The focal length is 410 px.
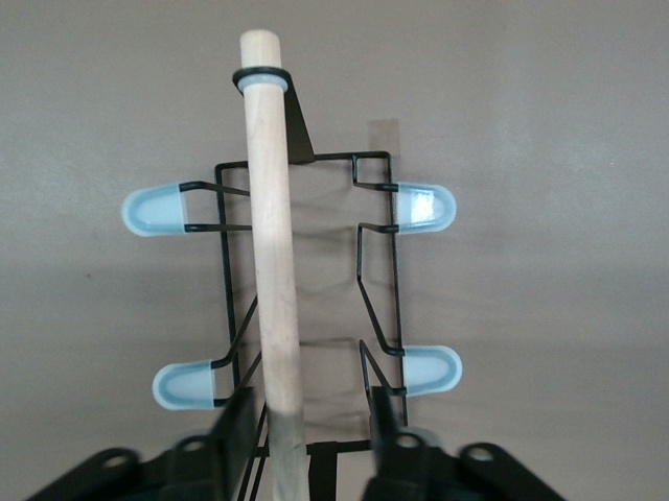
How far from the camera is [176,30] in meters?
0.304

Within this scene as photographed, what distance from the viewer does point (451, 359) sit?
171 millimetres

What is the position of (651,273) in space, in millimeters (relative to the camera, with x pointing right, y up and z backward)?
(247, -15, -316)

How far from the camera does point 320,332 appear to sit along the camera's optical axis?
12.58 inches

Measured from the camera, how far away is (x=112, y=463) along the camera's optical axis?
106mm

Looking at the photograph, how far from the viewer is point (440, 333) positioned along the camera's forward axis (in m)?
0.320

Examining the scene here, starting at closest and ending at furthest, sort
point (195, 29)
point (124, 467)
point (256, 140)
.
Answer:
point (124, 467) → point (256, 140) → point (195, 29)

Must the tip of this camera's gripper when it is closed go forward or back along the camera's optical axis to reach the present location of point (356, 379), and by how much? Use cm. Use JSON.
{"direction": "forward", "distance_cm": 15.8}

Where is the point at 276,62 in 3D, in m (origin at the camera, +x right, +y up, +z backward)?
(-0.020, 0.064, -0.134)

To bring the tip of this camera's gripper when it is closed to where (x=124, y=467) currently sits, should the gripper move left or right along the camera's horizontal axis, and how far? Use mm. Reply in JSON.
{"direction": "left", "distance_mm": 46}

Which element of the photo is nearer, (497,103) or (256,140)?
(256,140)

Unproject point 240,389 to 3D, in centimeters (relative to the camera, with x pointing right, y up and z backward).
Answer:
(-3.8, -5.3, -15.9)

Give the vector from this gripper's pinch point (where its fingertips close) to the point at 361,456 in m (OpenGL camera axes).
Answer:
(0.029, -0.101, -0.162)

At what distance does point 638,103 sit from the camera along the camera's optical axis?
0.307m

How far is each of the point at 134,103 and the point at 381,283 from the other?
23.5cm

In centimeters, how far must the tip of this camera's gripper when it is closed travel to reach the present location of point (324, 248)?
16.5

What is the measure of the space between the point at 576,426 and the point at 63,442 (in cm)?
41.6

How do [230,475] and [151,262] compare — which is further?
[151,262]

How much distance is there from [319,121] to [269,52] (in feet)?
0.593

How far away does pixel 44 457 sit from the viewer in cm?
32.7

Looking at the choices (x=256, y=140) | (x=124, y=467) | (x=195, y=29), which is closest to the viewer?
(x=124, y=467)

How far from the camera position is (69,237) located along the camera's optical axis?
0.315 m

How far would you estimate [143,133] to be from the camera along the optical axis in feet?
1.015

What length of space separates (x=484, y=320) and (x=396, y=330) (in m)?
0.070

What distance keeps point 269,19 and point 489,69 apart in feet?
0.562

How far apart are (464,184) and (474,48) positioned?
103mm

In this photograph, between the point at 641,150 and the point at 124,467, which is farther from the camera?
the point at 641,150
